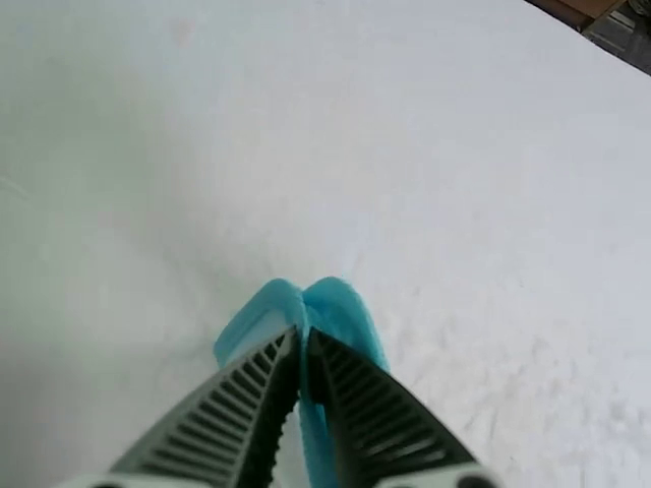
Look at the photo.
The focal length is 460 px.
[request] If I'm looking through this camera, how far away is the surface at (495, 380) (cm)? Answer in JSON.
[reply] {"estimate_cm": 32}
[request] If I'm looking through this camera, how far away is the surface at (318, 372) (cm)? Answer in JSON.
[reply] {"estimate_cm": 12}
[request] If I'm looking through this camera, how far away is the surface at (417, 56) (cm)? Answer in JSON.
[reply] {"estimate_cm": 33}
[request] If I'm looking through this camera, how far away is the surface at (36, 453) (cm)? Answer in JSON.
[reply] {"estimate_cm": 27}
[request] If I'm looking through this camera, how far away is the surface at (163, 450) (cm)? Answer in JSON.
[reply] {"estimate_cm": 9}
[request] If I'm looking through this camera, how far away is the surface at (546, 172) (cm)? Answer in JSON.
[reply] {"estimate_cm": 33}
